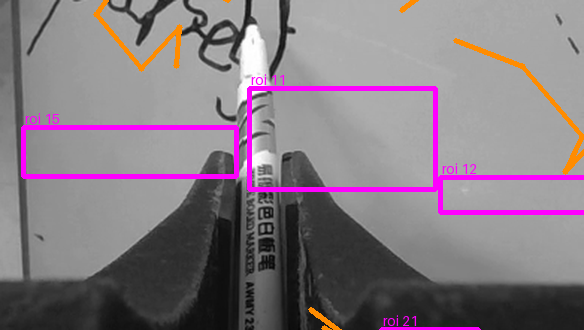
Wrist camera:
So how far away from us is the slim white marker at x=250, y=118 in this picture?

15.8 centimeters

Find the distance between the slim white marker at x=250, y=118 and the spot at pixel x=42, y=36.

16.8 centimeters

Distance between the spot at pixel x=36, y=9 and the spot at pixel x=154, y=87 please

7.9 centimeters

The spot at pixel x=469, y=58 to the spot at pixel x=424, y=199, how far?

4.4 centimeters

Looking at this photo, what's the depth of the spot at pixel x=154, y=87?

25.0 centimeters

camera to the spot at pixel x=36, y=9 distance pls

28.1 centimeters

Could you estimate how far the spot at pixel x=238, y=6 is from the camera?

21.6 centimeters

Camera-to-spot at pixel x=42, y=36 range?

28.3 centimeters

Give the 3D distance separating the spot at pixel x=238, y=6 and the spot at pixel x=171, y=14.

3.3 centimeters

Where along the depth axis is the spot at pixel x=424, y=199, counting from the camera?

19.6 centimeters

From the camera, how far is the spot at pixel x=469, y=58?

17.5 centimeters

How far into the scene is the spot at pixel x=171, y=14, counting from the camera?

23.4 centimeters

